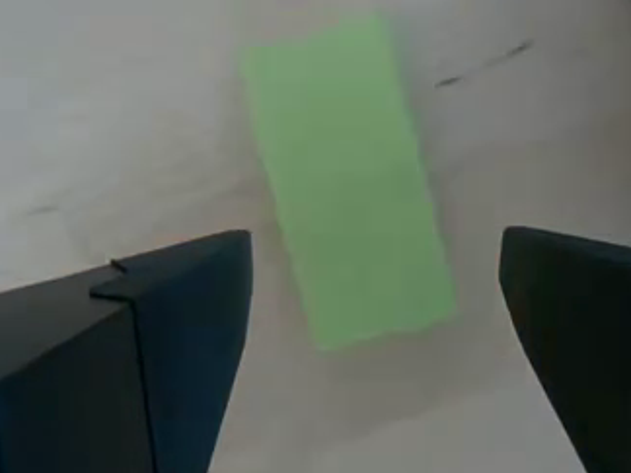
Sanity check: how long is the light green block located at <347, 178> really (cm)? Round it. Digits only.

6

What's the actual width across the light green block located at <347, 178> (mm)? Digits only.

30

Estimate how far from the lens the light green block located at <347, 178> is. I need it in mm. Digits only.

122

